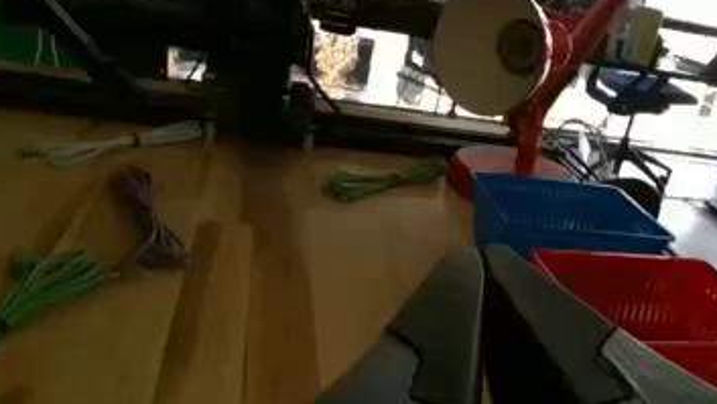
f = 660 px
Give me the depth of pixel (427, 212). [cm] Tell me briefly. Roughly 64 cm from the viewpoint.
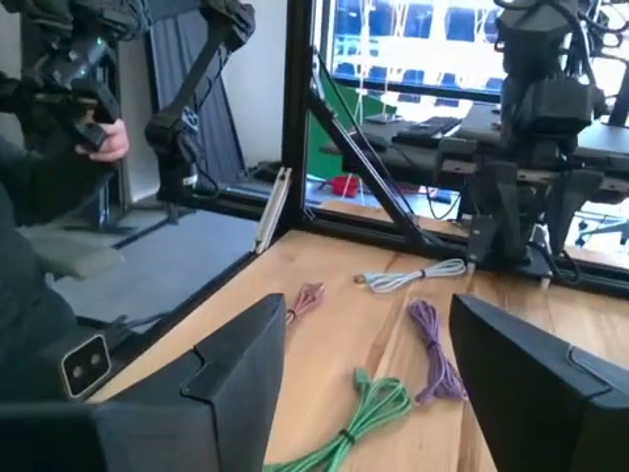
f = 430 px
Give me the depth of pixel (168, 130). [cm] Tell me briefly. Roughly 76 cm from the viewpoint.
